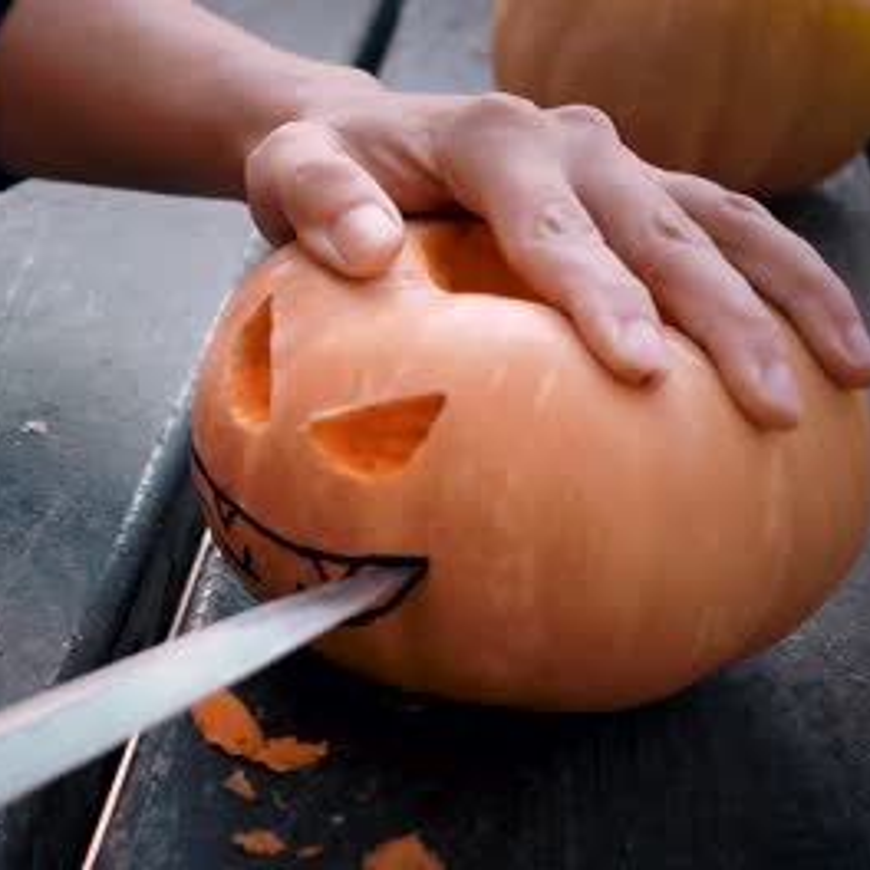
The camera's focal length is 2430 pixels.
Need the carved pumpkin seen at (515, 482)'s length. Tell me briefly. -> About 18.7 centimeters.
What is the depth value of the carved pumpkin seen at (515, 482)? Tell me briefly. -> 66.3 centimeters.
